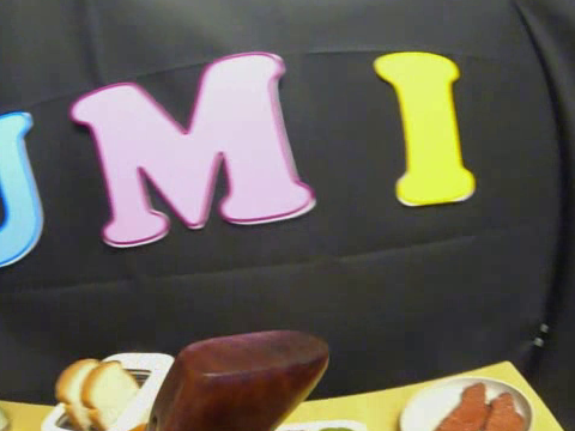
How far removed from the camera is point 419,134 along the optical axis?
2.096 ft

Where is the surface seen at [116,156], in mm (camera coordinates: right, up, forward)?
(-264, 113, 560)

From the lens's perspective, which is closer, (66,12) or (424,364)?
(66,12)

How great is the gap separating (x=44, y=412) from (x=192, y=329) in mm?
369

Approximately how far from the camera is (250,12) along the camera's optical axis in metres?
0.57

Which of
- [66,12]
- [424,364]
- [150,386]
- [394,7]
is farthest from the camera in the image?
[424,364]

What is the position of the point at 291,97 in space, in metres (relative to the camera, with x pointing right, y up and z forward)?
(0.016, 0.214, 0.596)

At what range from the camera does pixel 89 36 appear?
1.724ft

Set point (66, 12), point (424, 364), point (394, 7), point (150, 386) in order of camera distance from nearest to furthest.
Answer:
point (150, 386) → point (66, 12) → point (394, 7) → point (424, 364)

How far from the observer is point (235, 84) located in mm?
578

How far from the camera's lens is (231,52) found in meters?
0.57

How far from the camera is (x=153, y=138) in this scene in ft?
1.86

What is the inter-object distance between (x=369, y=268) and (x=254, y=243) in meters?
0.21

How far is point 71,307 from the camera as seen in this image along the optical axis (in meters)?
0.58

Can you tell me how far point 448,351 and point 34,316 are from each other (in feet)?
2.70

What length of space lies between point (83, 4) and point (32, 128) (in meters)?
0.28

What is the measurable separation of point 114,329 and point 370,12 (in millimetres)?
807

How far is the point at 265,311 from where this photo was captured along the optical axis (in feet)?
2.06

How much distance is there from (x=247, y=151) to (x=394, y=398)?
1.654 feet

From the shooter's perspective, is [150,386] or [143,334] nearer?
[150,386]

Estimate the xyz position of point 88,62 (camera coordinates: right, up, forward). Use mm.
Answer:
(-308, 303, 532)

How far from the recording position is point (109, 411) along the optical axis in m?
0.33
